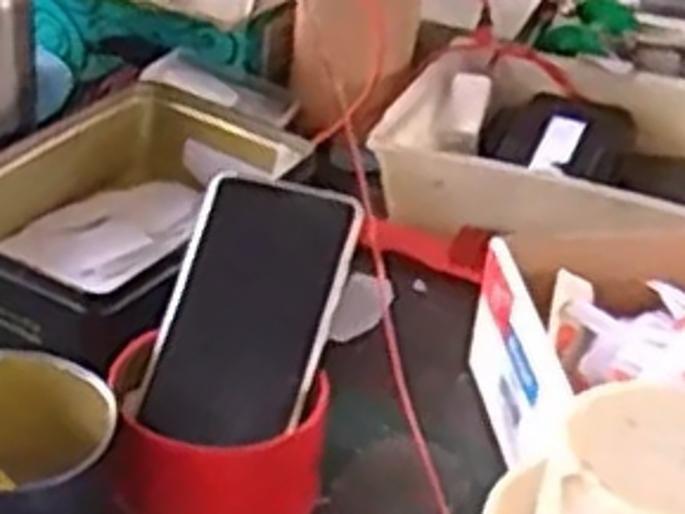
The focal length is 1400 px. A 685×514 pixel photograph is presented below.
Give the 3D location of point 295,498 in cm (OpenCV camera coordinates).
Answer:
(-2.3, 11.5, 66.9)

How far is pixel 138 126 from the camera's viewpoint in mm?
911

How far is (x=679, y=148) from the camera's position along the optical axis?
3.218 feet

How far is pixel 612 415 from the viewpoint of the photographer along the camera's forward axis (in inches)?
20.57

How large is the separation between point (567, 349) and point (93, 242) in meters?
0.286

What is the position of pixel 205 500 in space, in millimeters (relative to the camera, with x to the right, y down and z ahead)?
(-62, 111, 635)

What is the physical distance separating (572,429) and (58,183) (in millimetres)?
450

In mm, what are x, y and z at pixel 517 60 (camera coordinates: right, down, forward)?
(116, -134, 1003)

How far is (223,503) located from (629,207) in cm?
33.4

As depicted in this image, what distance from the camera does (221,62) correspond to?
39.86 inches

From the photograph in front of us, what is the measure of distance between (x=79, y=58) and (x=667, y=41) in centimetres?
42.4

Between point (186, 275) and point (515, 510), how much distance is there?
22.8 centimetres

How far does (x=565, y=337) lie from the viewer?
0.754 metres

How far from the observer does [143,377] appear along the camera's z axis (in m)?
0.683

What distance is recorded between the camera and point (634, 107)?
0.982m

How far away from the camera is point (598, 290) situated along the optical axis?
2.555 ft

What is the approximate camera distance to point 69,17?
104.4 centimetres
